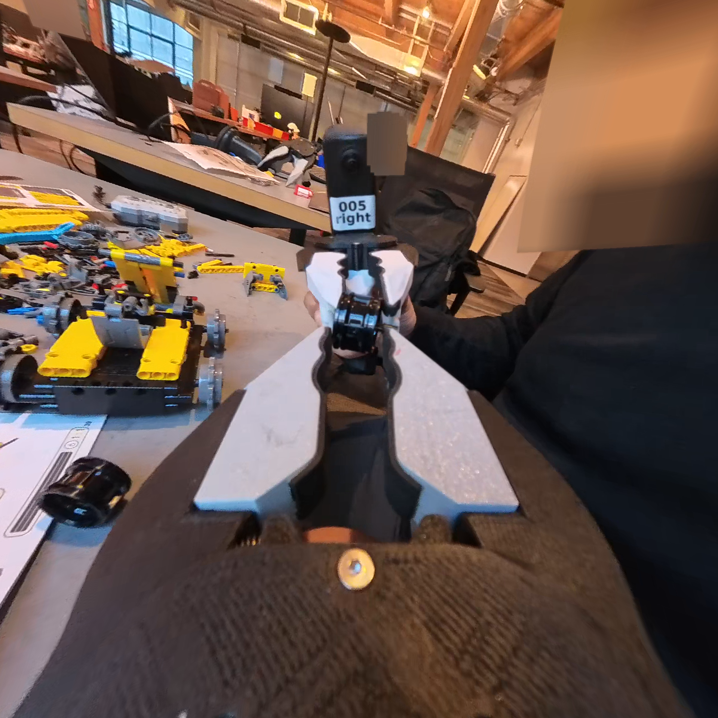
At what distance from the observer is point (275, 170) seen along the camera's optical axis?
34.33 inches

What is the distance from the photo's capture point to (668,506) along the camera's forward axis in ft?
0.494

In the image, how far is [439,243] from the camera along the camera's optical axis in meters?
1.053

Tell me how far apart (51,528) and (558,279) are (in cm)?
46.5

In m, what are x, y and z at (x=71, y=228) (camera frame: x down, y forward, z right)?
(-0.171, 0.394, -0.375)

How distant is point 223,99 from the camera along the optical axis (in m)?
3.391

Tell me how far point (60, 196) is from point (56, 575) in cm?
64.1

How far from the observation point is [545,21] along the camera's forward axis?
386.1 cm

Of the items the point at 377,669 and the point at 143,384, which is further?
the point at 143,384

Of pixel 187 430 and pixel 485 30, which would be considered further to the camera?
pixel 485 30

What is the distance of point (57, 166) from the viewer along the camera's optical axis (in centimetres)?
63.3

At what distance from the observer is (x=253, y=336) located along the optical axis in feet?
1.115

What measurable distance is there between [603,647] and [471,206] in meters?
1.526

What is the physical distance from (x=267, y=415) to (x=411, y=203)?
1202 mm

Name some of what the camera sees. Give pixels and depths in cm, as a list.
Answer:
- small black brick assembly (355, 318): 14.7 cm
- black wheel hub (85, 491): 14.2 cm
- grey table (248, 310): 38.4 cm

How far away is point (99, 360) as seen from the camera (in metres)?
0.204

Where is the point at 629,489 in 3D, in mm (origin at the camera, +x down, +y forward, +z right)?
(73, 168, 151)

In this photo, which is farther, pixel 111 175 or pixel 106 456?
pixel 111 175
